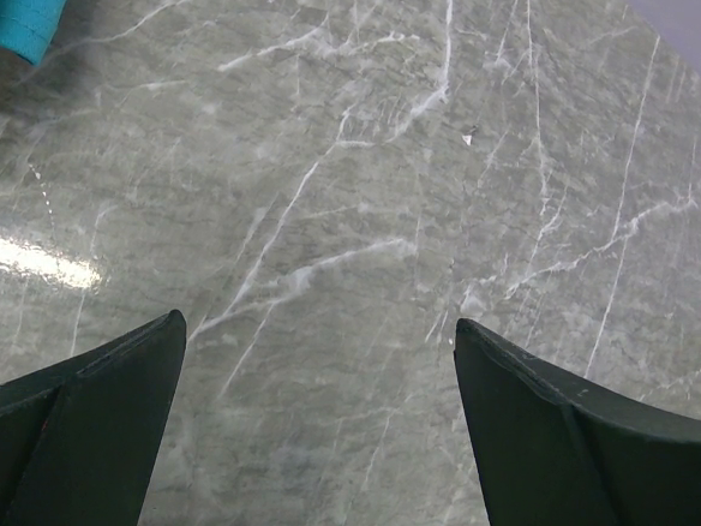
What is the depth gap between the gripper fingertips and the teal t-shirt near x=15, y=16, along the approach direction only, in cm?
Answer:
8.6 cm more.
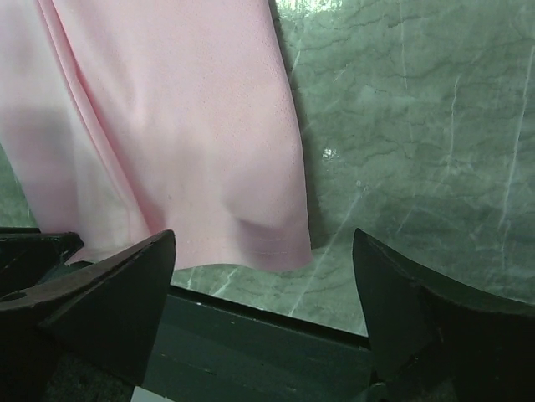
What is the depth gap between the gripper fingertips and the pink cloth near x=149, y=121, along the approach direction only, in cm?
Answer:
7.3 cm more.
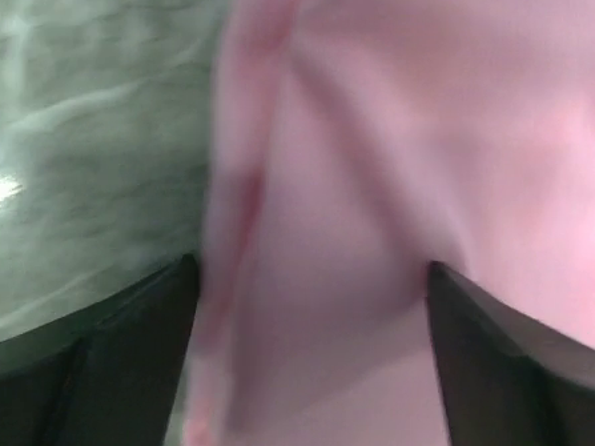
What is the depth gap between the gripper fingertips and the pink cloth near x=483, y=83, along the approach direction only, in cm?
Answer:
3.1 cm more.
